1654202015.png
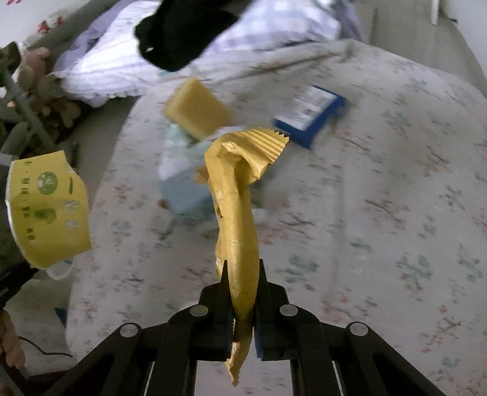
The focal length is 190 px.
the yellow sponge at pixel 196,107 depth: 22.0cm.
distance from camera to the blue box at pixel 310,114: 21.5cm.
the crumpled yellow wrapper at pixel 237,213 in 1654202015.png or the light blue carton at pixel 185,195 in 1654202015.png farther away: The light blue carton.
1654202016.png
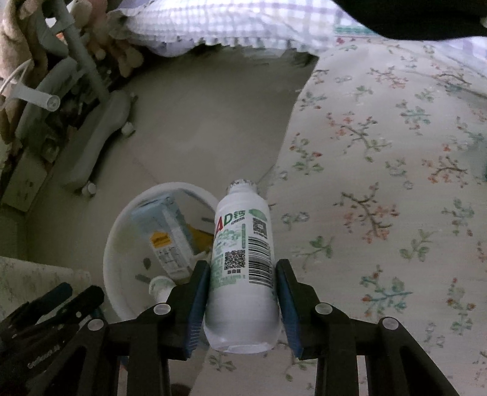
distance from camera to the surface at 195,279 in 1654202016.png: 9.2cm.
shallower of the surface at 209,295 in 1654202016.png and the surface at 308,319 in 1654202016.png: The surface at 308,319 in 1654202016.png.
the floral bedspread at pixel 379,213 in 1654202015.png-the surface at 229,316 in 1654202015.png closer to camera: The surface at 229,316 in 1654202015.png.
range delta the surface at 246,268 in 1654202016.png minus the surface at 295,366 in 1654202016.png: -3.5cm.
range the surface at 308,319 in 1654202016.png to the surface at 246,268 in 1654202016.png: 4.2cm.
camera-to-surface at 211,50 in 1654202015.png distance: 27.6cm.
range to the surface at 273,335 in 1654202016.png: 8.2cm.
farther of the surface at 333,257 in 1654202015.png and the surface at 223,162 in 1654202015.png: The surface at 333,257 in 1654202015.png.
